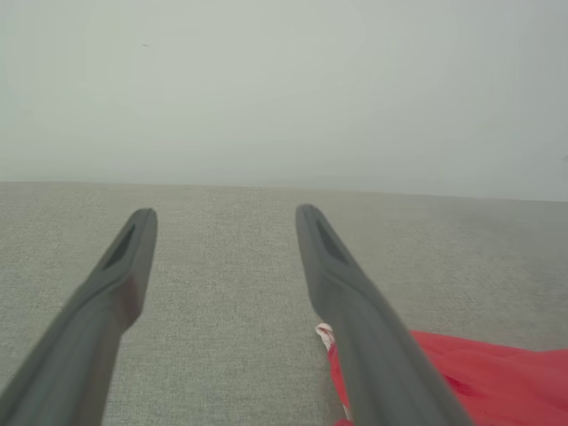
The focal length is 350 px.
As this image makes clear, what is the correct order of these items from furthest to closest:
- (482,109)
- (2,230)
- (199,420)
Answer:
(482,109)
(2,230)
(199,420)

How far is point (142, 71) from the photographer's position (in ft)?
1.83

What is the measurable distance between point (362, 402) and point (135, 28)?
2.020 feet

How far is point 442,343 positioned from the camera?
292mm

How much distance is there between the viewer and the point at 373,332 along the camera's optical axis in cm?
7.0

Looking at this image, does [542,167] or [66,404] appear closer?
[66,404]

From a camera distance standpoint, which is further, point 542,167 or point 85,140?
point 542,167

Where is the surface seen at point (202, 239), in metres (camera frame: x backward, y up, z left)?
(-0.369, -0.027, 0.087)

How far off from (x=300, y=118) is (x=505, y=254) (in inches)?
14.98

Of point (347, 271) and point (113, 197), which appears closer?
point (347, 271)

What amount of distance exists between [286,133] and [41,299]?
1.594ft

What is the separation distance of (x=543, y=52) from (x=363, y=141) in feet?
1.13

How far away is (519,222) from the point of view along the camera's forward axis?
0.49 meters

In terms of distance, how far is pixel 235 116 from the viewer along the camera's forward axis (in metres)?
0.62

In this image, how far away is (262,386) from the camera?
24.3 cm

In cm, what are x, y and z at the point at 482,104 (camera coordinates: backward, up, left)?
(-68.3, 20.4, -36.9)

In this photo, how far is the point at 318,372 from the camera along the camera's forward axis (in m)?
0.26

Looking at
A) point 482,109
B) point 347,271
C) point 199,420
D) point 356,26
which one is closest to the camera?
point 347,271

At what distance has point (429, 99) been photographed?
66.2 centimetres

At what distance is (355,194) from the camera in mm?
510

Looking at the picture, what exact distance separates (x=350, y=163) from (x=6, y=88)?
0.64 meters

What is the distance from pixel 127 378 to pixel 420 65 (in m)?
0.64

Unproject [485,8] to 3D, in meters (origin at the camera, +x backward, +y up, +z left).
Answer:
(-0.590, 0.339, -0.332)
